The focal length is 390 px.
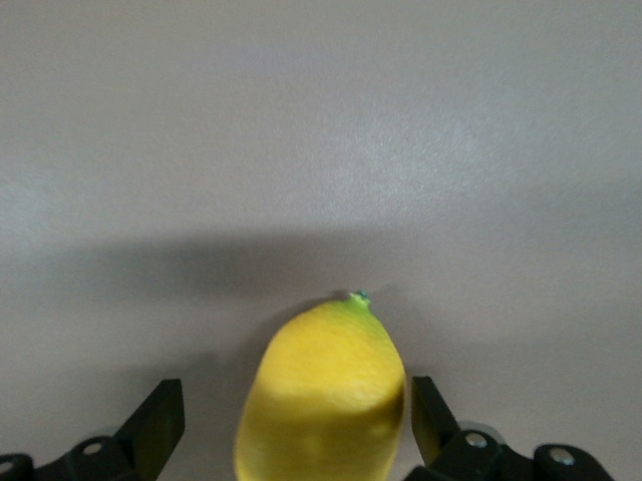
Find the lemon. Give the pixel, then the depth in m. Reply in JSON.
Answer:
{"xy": [321, 392], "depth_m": 0.133}

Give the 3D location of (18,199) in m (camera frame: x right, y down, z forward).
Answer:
(-0.139, -0.019, 0.176)

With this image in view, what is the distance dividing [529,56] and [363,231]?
0.104m

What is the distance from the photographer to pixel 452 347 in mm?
177

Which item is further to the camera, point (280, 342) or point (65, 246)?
point (65, 246)

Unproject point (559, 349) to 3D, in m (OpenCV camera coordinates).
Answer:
(0.108, 0.049, 0.176)

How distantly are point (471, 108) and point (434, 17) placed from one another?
4.2 cm

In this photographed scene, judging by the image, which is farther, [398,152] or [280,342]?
[398,152]

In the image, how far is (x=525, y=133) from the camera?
0.556 feet

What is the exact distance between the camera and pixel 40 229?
177mm

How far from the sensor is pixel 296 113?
170 millimetres

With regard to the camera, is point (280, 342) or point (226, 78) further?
point (226, 78)

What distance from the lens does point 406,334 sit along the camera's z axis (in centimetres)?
17.7

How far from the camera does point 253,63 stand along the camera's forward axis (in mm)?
169

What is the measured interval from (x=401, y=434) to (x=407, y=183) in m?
0.117

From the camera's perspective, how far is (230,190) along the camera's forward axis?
0.174m

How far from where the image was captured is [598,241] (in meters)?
0.172

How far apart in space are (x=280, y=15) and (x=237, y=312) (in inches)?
5.22
